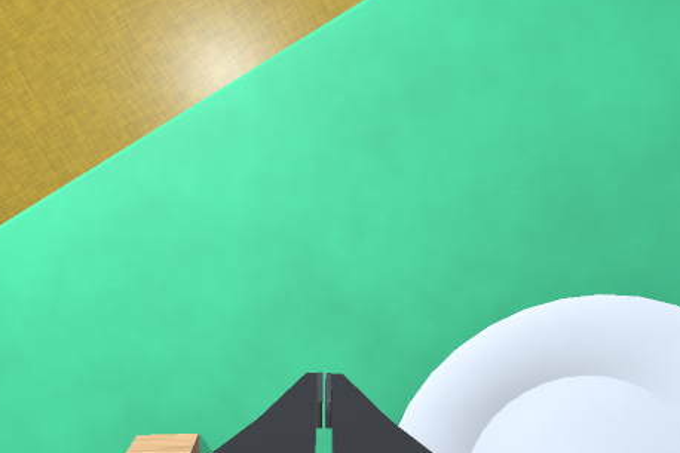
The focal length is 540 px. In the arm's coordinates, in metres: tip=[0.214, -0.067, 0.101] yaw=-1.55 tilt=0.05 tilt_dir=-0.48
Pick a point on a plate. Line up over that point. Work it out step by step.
Plate: at (613, 407)
Where the gripper would land: (318, 274)
Error right in the image ≈ 0.155 m
Error up in the image ≈ -0.070 m
Image right, in the arm's axes = (cos(yaw), sin(yaw)) = (cos(-1.55), sin(-1.55)) = (0.021, -1.000)
Image up, in the arm's axes = (-sin(yaw), cos(yaw)) = (1.000, 0.021)
Move = error right × image right + error up × image up = 0.155 × (0.021, -1.000) + (-0.070) × (1.000, 0.021) = (-0.067, -0.156) m
Goal = tip + move = (0.214, -0.067) + (-0.067, -0.156) = (0.147, -0.223) m
Length of the move = √((-0.067)² + (-0.156)²) = 0.170 m
Lined up before the move (within 0.02 m)? 0.170 ≥ 0.02, so no
